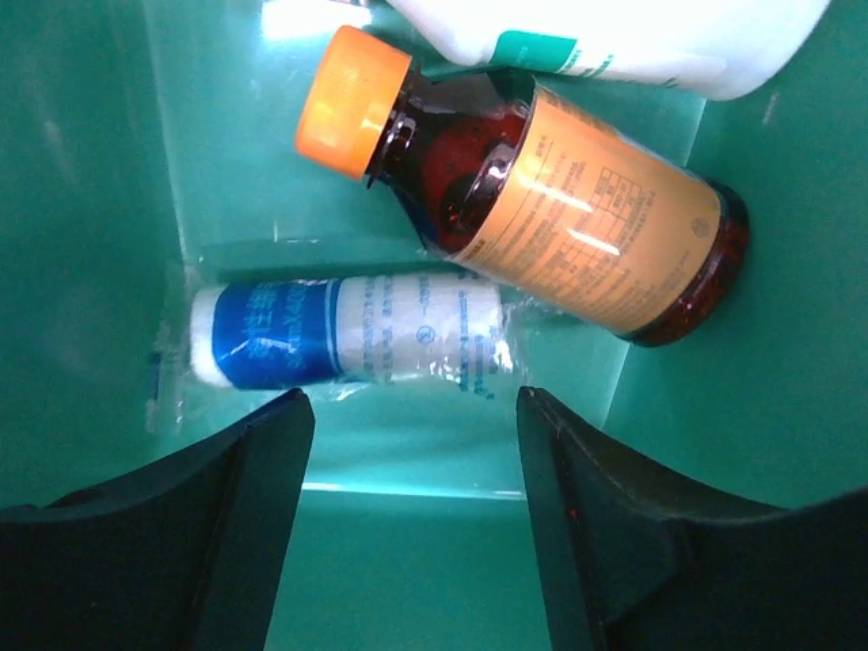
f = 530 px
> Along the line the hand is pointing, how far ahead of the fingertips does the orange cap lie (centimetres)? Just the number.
2.3
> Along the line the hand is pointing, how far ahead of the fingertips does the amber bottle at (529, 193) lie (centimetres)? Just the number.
0.7
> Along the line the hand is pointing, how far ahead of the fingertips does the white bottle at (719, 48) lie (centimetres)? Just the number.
2.0
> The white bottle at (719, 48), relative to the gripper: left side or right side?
right
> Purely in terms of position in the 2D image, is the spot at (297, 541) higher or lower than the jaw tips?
lower
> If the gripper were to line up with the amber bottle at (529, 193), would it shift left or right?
right
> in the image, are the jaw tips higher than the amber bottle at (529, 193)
no
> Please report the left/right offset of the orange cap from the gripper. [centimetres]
0.7 to the left
